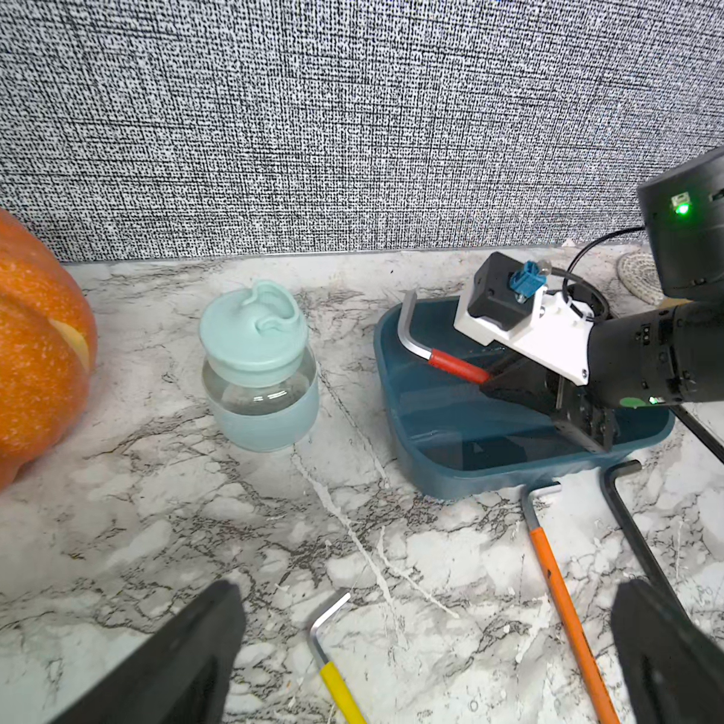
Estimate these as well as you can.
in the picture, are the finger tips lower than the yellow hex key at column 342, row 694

No.

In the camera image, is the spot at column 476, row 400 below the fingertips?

No.

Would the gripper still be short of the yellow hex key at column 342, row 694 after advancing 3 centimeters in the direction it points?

Yes.

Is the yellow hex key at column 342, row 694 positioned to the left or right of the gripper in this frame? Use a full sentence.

Horizontally, the yellow hex key at column 342, row 694 is offset from the gripper to the left.

